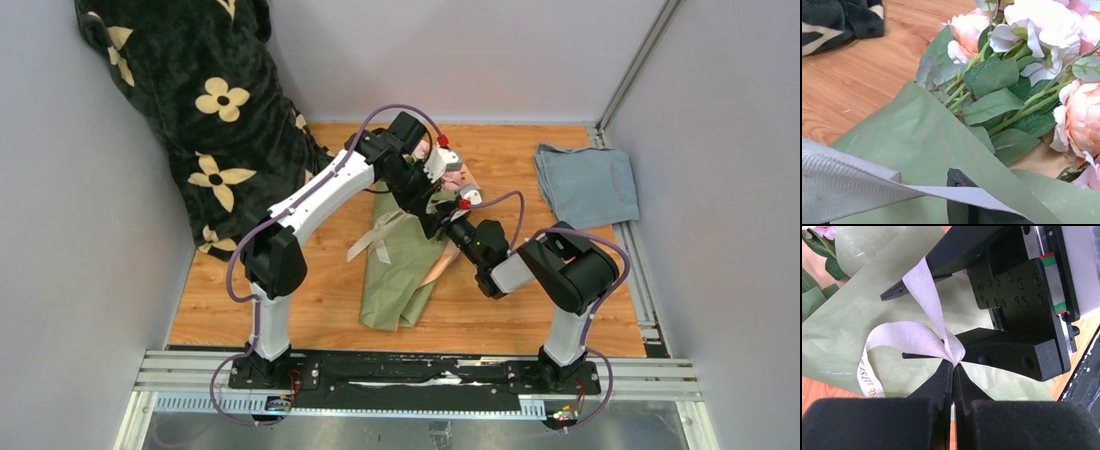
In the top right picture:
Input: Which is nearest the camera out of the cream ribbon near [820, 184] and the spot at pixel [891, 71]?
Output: The cream ribbon near [820, 184].
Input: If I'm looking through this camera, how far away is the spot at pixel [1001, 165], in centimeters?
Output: 17.7 cm.
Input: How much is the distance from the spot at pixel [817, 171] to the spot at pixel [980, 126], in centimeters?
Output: 18.7 cm.
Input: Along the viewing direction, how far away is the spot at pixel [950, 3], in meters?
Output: 0.508 m.
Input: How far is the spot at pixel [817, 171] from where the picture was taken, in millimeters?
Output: 81 mm.
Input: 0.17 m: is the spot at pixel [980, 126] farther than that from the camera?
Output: Yep.
